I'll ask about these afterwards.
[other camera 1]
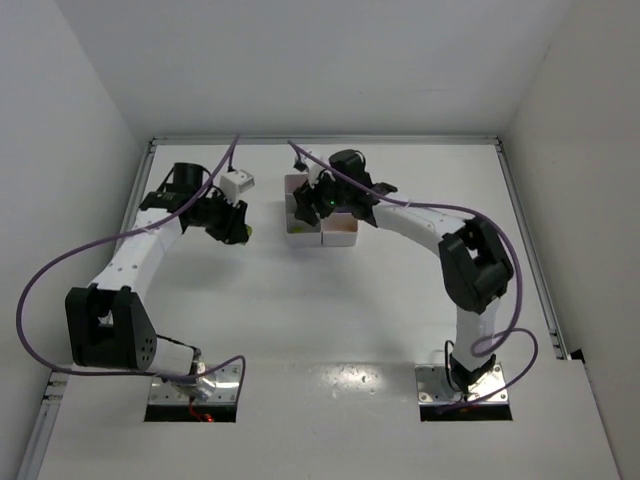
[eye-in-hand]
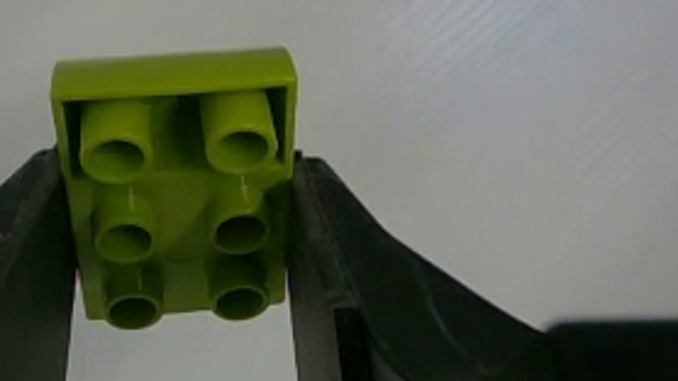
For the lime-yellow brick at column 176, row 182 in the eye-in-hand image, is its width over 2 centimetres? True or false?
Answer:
True
